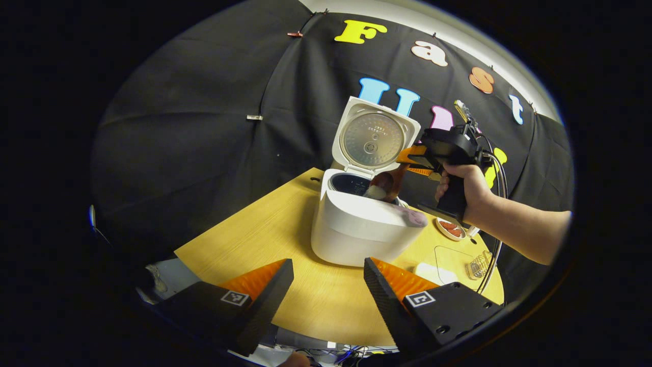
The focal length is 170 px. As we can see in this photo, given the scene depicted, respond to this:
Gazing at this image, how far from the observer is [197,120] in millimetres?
464

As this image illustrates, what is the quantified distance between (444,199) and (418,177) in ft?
2.228

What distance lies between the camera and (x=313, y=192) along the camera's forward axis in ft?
2.126

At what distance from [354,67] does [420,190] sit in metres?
0.877

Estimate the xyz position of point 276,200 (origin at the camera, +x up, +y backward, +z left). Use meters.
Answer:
(-0.049, -0.522, 0.166)

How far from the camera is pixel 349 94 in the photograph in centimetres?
73.6

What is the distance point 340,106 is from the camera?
0.770 metres

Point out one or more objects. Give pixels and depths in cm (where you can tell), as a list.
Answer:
- rice cooker [364, 229]: 26.7 cm
- spoon [383, 184]

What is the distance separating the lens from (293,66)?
688 mm

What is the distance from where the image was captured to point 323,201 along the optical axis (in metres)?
0.297

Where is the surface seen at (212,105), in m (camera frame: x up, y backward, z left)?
(0.404, -0.495, 0.500)

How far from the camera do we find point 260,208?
17.98 inches

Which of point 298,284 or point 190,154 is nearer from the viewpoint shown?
point 298,284

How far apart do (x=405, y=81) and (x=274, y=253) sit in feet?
3.362

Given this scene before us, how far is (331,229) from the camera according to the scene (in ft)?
0.919

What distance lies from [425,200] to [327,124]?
2.388 ft

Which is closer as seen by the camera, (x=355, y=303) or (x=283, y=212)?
(x=355, y=303)

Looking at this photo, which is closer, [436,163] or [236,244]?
[436,163]
